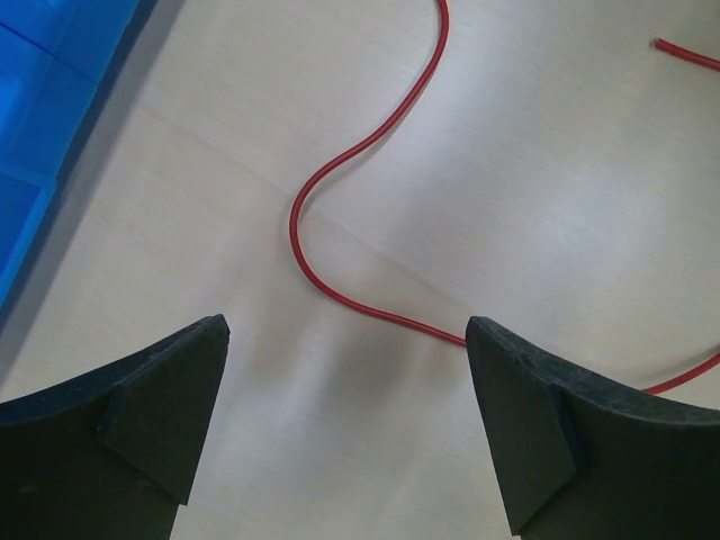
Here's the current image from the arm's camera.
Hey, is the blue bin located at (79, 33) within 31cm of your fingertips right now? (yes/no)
Yes.
